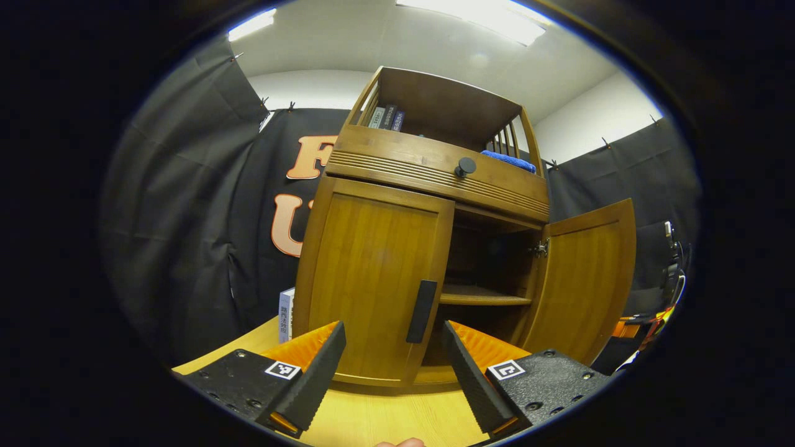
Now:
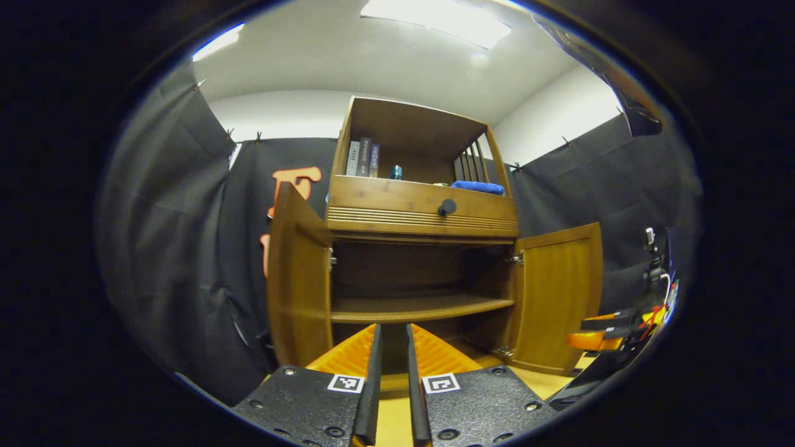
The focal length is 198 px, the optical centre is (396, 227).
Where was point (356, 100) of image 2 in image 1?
[384, 69]
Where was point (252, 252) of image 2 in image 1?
[264, 212]
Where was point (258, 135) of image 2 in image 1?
[291, 105]
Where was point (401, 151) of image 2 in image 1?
[429, 125]
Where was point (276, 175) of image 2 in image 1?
[302, 140]
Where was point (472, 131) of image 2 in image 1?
[506, 111]
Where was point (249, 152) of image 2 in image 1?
[280, 119]
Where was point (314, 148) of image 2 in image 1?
[344, 118]
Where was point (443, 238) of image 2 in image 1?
[457, 202]
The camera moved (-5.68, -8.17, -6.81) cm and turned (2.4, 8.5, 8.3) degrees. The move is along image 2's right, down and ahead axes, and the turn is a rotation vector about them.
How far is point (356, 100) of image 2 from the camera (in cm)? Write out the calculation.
Same point in image 1: (384, 69)
Lens distortion: too large to triangulate
Depth by eye ≈ 58.5 cm
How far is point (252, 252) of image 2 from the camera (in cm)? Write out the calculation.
Same point in image 1: (264, 212)
Lens distortion: too large to triangulate
Depth by eye ≈ 77.5 cm
